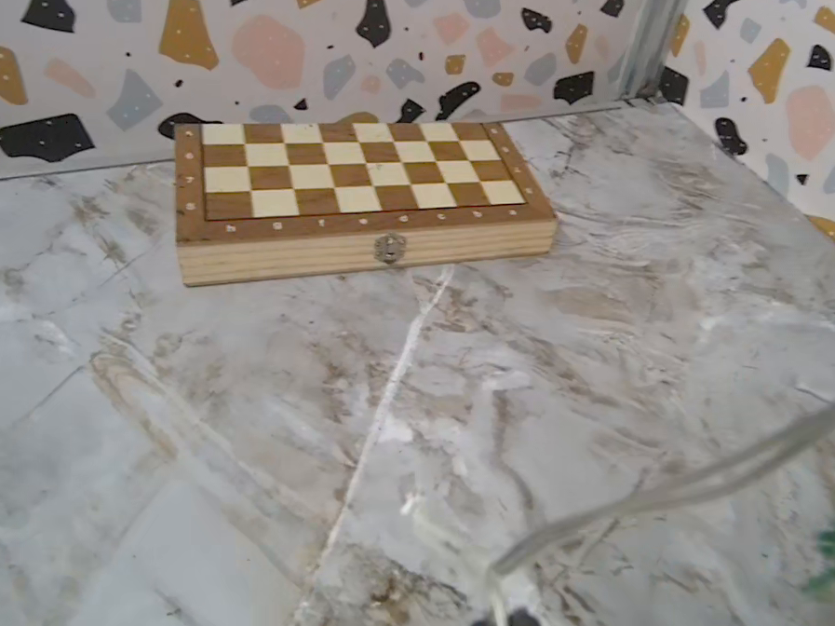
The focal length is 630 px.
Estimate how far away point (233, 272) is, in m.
0.37
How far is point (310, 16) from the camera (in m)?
0.52
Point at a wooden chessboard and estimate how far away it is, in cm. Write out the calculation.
Pixel: (298, 199)
Endpoints: (175, 206), (532, 175)
Size in pixels = √((532 - 175)² + (206 - 175)²) = 358 px
Real size ≈ 23.6 cm
Distance from the camera = focal length × real size / size in pixels = 630 × 23.6 / 358 = 41.5 cm
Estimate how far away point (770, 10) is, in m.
0.60
